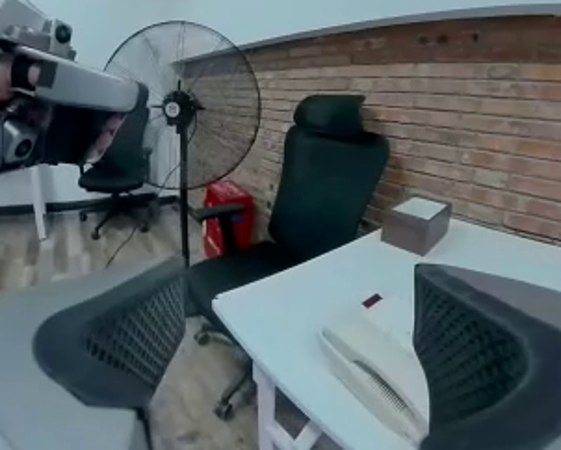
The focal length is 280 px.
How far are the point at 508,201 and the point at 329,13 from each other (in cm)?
98.6

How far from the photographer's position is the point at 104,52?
203.7 cm

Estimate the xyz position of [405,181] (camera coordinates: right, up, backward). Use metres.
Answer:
(0.485, 0.150, -1.034)

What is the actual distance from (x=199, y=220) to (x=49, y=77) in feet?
3.246

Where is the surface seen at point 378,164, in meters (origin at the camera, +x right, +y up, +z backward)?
(0.357, 0.208, -0.982)

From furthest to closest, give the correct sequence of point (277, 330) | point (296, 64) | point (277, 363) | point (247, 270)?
1. point (296, 64)
2. point (247, 270)
3. point (277, 330)
4. point (277, 363)

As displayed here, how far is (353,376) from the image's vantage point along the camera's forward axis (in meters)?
0.348

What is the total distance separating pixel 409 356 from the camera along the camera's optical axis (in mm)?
321

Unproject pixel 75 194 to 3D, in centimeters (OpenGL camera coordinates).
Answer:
(-192.1, 17.5, -237.5)

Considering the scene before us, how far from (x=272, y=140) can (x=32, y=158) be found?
145.3 centimetres

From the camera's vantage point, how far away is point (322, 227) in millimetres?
1152

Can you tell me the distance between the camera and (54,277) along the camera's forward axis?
1.589 m

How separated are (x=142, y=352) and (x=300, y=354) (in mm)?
396

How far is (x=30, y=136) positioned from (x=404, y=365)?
43.1 cm

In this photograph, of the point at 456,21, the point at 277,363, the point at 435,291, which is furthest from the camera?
the point at 456,21

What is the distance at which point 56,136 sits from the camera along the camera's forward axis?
0.206 m

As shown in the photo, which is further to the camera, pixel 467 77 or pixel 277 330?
pixel 467 77

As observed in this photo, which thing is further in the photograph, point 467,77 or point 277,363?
point 467,77

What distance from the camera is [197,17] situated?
175.4cm

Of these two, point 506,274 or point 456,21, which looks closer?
point 506,274

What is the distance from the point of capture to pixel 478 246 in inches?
28.79

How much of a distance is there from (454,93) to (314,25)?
26.03 inches

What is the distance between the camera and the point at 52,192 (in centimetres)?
224.5
